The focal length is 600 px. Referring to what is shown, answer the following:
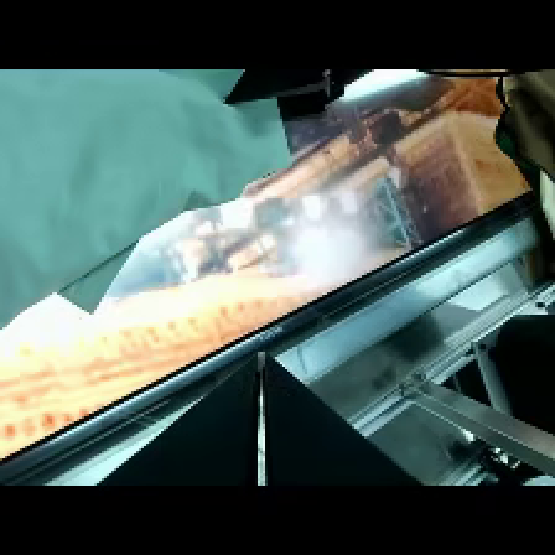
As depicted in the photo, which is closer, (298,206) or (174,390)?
(174,390)

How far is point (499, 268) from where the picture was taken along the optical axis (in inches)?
29.47

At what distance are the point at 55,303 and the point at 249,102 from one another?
0.254m

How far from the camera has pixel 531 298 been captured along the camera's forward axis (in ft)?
2.479

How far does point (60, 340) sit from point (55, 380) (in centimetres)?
3.1

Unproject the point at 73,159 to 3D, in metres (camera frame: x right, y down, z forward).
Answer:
(-0.146, -0.101, 0.468)

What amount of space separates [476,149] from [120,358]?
523mm

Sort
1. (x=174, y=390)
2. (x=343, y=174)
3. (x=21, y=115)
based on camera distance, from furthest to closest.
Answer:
(x=343, y=174) → (x=21, y=115) → (x=174, y=390)

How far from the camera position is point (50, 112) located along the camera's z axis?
18.15 inches

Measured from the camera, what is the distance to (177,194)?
1.695 ft

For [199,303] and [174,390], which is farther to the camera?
[199,303]

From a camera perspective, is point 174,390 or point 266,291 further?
point 266,291

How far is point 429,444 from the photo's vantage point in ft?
2.146

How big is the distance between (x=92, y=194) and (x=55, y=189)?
2.9 centimetres

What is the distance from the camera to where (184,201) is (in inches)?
20.62

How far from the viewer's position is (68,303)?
1.548 ft

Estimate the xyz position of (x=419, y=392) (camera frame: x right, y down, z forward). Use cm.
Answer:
(16.3, 10.6, 60.0)

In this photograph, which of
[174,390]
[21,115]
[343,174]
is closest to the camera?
[174,390]

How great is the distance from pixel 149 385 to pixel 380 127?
0.578 meters

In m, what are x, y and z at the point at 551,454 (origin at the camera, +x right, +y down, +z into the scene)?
(0.204, 0.117, 0.415)

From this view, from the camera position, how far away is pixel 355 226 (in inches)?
25.25

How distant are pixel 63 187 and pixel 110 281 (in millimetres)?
84

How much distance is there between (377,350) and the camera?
633 millimetres
